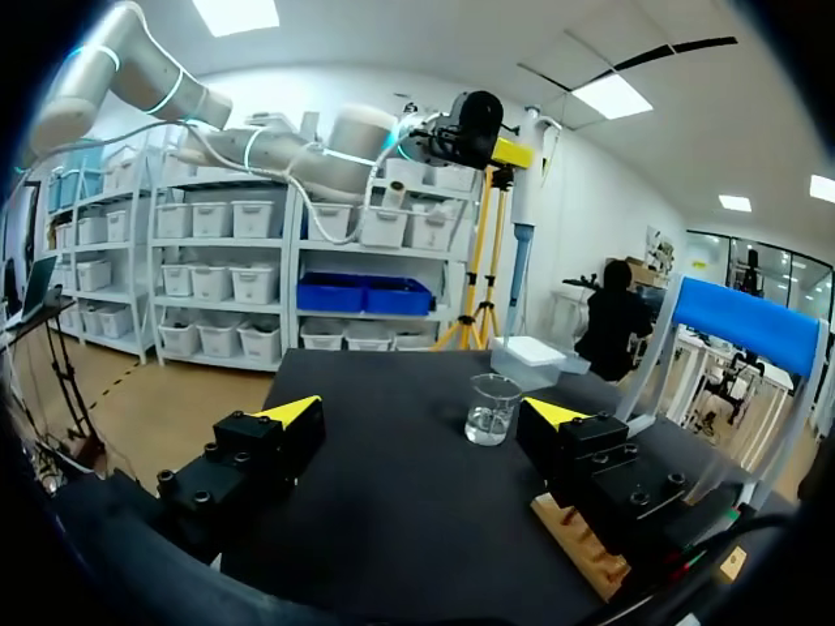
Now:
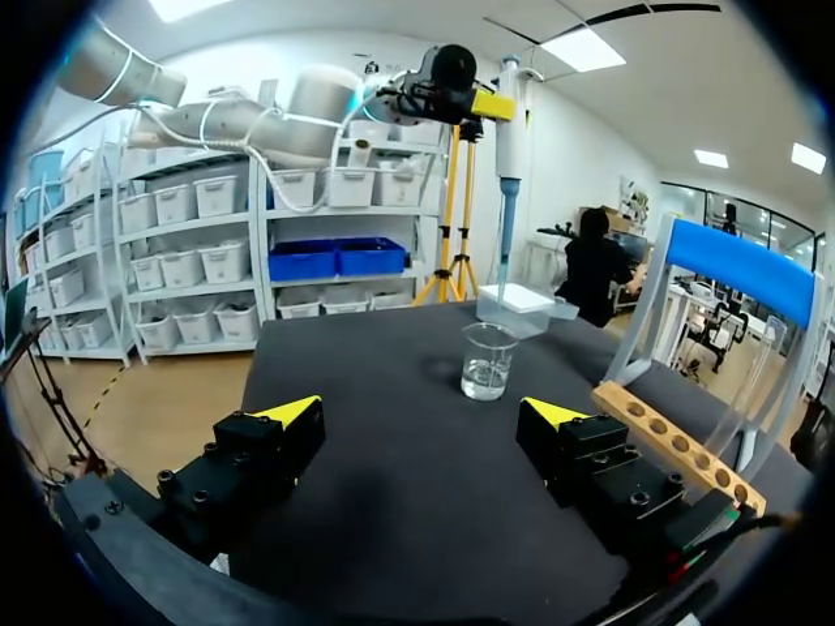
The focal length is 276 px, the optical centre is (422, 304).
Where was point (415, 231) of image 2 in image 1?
[443, 275]
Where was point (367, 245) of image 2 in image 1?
[394, 285]
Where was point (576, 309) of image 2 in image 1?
[587, 364]
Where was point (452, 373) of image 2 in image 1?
[457, 418]
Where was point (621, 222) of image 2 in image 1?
[646, 273]
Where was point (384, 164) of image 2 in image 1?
[417, 208]
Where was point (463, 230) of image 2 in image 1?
[490, 277]
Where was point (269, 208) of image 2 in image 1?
[303, 237]
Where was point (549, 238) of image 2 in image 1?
[574, 289]
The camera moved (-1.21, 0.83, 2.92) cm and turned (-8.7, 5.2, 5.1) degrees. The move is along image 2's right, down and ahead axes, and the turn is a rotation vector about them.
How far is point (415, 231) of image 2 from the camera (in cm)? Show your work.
In image 1: (443, 275)
Lens distortion: small
Without the rotation = (443, 275) rotated by (8.7, -5.2, -5.1) degrees = (414, 231)
Shift in x = 414 - 415 = -1 px, too small to triangulate
Depth ~ 224.4 cm
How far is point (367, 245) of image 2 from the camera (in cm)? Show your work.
In image 1: (394, 285)
Lens distortion: small
Without the rotation = (394, 285) rotated by (8.7, -5.2, -5.1) degrees = (364, 245)
Shift in x = 364 - 367 = -3 px, too small to triangulate
Depth ~ 201.3 cm
